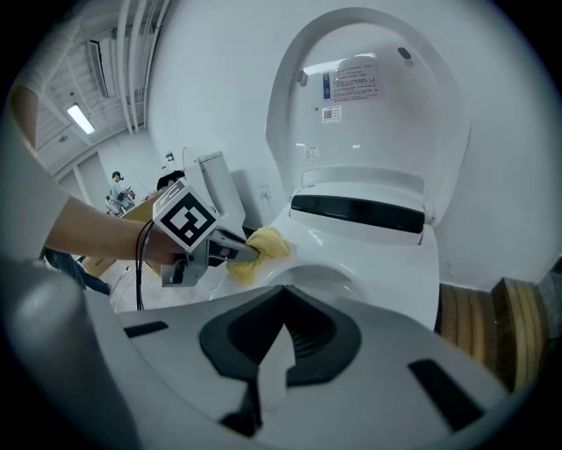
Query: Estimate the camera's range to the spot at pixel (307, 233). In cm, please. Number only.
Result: 30.3
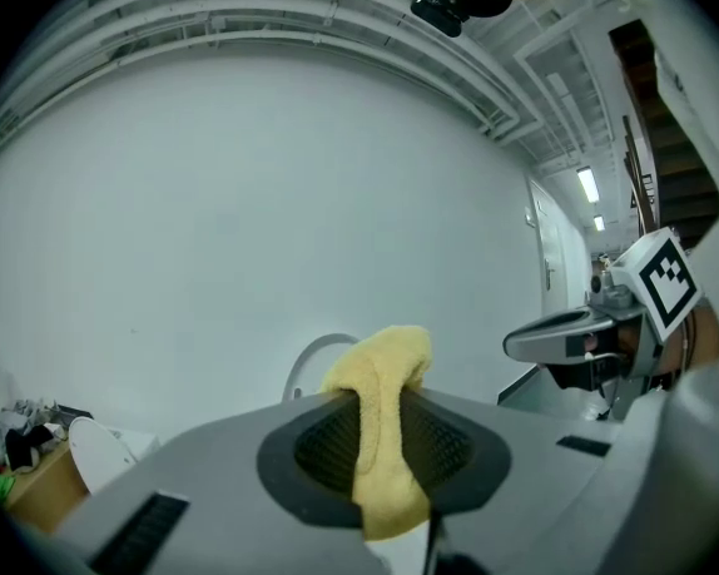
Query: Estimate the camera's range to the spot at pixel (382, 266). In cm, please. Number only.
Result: 73.4
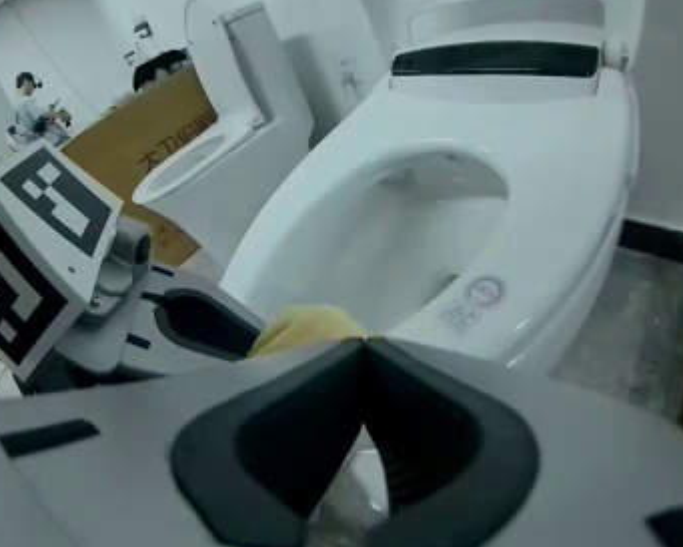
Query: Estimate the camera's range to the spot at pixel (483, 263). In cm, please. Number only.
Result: 21.8
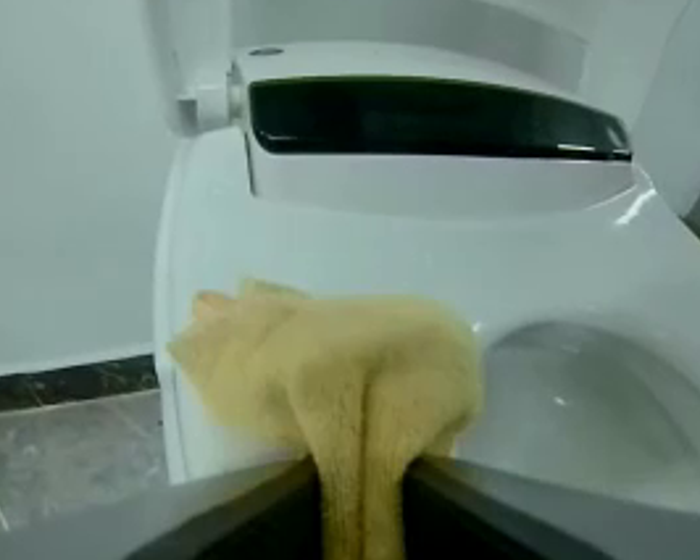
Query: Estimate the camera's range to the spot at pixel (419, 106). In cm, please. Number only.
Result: 19.8
